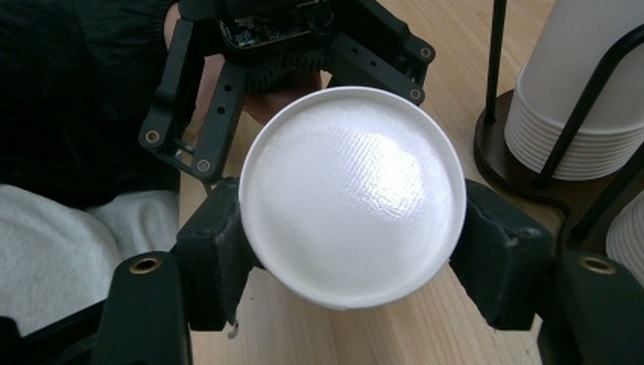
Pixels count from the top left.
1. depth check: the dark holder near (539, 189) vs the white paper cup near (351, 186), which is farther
That's the dark holder.
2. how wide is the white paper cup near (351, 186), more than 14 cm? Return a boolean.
false
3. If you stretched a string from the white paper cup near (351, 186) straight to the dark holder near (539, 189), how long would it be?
I'd say 191 mm.
